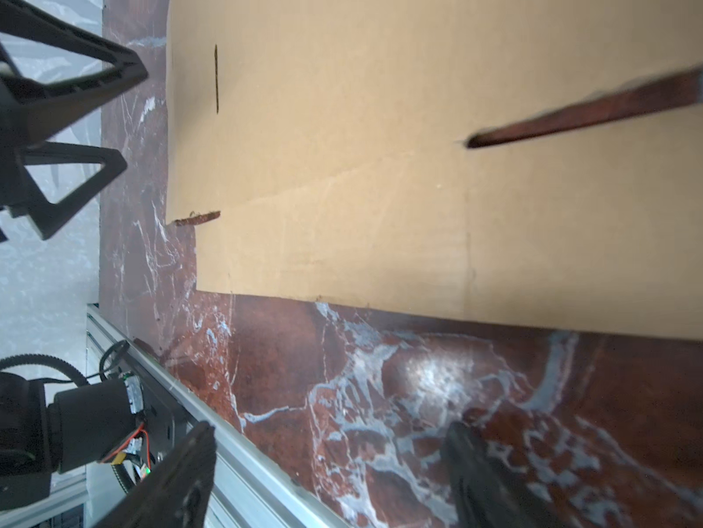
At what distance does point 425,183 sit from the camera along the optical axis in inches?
4.11

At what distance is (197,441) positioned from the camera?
80mm

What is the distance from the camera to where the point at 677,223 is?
0.230 feet

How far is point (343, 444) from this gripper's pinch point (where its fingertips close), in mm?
39

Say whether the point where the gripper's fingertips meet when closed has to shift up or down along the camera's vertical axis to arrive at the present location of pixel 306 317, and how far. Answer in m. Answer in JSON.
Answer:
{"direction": "up", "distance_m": 0.027}

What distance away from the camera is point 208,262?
8.02 inches

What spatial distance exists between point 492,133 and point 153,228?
29.8cm

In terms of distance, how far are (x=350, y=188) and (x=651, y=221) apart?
8.8 cm

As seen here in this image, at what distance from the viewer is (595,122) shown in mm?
78

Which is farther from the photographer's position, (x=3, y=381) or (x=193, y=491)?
(x=3, y=381)

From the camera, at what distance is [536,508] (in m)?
0.065

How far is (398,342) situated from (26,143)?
17.2 centimetres

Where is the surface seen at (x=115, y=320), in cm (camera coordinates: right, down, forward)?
(-31.5, 7.0, 36.9)

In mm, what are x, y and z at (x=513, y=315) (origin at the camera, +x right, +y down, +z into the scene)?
(46, 14, 88)

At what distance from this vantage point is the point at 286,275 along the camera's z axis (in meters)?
0.150

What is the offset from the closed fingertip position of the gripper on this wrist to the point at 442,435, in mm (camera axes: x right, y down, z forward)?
(37, 2, 6)

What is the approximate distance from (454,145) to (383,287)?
0.168 feet

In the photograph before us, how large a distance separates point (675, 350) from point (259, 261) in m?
0.156

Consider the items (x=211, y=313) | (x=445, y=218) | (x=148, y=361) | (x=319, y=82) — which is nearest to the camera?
(x=445, y=218)

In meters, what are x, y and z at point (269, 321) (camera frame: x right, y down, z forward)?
(-0.045, 0.030, 0.159)

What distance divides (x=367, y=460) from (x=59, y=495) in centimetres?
64.7

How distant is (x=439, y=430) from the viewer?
0.334 feet

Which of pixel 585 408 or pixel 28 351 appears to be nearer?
pixel 585 408

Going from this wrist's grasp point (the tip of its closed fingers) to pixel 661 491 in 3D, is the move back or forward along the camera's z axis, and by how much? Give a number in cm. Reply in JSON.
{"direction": "back", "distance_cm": 2.3}

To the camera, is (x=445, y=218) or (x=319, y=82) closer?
(x=445, y=218)

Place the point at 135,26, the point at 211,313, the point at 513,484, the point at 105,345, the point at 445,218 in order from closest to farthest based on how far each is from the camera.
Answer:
the point at 513,484 → the point at 445,218 → the point at 211,313 → the point at 135,26 → the point at 105,345

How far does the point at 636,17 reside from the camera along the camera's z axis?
0.242ft
